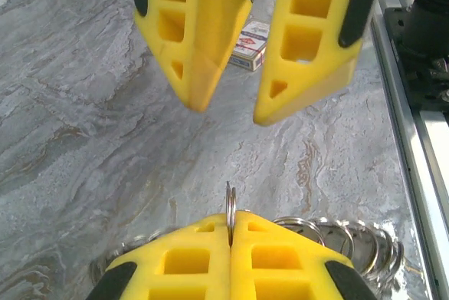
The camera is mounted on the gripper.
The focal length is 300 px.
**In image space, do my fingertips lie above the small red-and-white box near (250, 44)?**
No.

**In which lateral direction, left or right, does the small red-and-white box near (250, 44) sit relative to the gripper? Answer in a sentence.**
With the gripper as reference, the small red-and-white box near (250, 44) sits to the right.

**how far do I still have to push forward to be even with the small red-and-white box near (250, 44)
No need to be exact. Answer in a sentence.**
Only counting the approach direction, the small red-and-white box near (250, 44) is forward of the fingertip plane by 0.33 meters.

